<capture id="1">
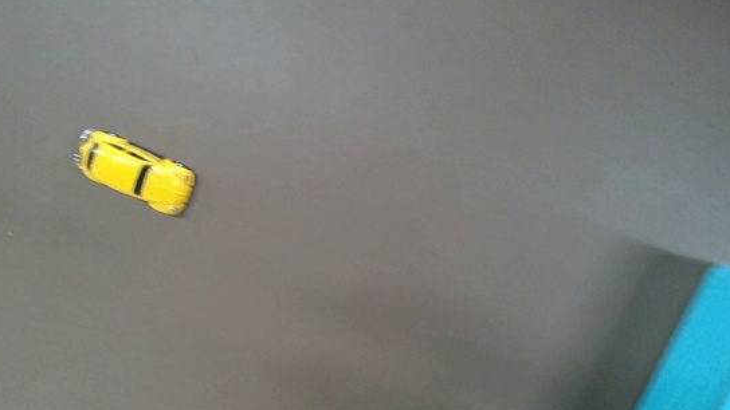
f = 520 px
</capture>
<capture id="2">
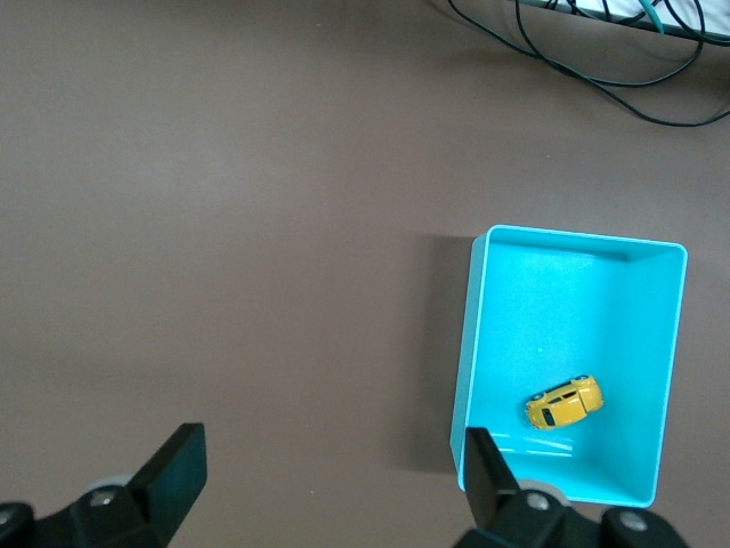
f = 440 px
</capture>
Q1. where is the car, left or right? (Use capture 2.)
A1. right

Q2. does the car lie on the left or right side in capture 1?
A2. left

